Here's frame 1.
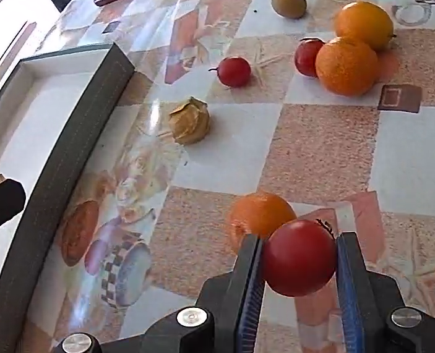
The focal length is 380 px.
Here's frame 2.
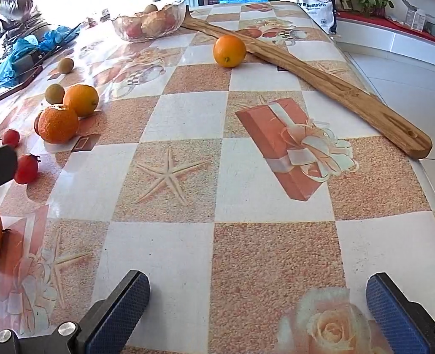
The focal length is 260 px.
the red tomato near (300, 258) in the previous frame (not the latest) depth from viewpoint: 108 millimeters
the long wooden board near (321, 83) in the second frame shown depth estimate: 198 millimeters
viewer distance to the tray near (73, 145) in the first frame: 292 millimeters
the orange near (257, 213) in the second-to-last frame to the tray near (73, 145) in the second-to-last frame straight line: 180 millimeters
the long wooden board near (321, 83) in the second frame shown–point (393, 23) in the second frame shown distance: 2109 millimeters
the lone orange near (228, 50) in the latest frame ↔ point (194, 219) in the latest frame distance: 179 millimeters
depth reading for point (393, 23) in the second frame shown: 1441 millimeters
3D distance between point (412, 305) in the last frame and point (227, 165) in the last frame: 126 millimeters
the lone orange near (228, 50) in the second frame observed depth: 237 millimeters
